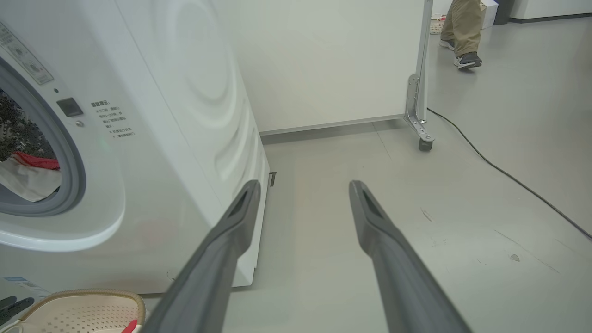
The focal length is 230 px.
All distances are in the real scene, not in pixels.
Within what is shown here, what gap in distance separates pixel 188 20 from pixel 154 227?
35.3 cm

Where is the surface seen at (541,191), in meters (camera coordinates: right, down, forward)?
(0.705, 0.021, 0.604)

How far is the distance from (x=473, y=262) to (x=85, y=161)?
0.757 metres

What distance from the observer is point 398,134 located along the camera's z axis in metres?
0.948

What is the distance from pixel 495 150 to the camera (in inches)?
30.38

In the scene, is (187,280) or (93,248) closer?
(187,280)

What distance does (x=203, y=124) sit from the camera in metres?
0.388

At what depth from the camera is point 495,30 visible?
6.758 feet

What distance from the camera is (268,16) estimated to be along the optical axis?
2.327 feet

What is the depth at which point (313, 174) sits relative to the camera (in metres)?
0.846

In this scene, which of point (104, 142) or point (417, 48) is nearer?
point (104, 142)

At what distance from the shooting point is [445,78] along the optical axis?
1.332 meters

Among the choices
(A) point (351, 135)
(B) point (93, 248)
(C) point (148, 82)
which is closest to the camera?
(C) point (148, 82)

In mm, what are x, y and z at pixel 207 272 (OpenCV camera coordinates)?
(-25, 25, 65)

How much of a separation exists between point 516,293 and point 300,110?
821 mm

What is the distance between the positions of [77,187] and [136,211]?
96 mm

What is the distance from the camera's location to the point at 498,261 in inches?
19.28

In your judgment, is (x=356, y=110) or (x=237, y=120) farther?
(x=356, y=110)

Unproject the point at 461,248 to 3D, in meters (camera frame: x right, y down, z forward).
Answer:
(0.405, 0.154, 0.533)

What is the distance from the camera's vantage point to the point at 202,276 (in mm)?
63

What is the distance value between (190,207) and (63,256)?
1.052ft

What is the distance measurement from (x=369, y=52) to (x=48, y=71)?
821mm

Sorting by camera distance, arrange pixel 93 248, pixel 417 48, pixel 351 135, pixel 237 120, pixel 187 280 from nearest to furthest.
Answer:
pixel 187 280
pixel 93 248
pixel 237 120
pixel 417 48
pixel 351 135
